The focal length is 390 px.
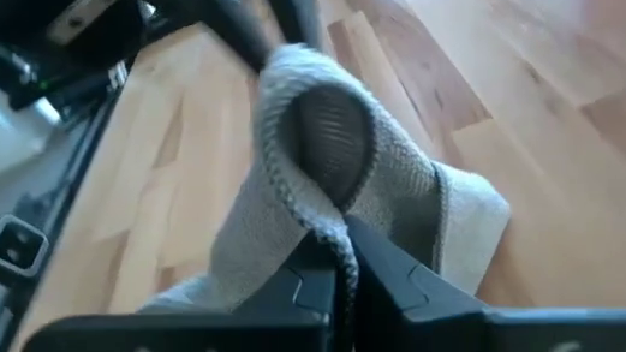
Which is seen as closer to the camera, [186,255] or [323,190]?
[323,190]

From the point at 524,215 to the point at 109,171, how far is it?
40.5 centimetres

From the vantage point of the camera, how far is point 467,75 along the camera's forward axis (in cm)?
30.4

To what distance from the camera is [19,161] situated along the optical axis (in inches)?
115.74

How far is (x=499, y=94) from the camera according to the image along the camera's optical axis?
0.278m

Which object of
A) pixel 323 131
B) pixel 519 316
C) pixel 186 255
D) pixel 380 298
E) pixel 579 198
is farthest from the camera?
pixel 186 255

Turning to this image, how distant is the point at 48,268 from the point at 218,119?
0.213 meters

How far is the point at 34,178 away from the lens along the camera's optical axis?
2620 mm

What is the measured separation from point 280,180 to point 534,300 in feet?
0.518

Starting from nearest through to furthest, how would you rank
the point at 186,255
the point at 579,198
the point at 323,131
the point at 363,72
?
the point at 323,131
the point at 579,198
the point at 186,255
the point at 363,72

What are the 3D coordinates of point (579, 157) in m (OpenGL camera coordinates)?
(0.152, 0.010, -0.224)

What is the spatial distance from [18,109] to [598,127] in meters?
0.876

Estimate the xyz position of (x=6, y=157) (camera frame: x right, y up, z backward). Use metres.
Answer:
(-2.374, 0.139, -2.927)

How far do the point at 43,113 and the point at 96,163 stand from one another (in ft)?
11.158

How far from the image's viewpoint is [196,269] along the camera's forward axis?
0.285m

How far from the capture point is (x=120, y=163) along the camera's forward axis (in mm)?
430

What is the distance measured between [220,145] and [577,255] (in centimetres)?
29.4

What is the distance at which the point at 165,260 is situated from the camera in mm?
303

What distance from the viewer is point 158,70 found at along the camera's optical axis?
0.570m

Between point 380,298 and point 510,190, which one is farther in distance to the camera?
point 510,190

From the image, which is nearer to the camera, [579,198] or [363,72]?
[579,198]

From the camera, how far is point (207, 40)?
567 mm

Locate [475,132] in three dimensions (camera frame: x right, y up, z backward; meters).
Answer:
(0.110, 0.029, -0.266)
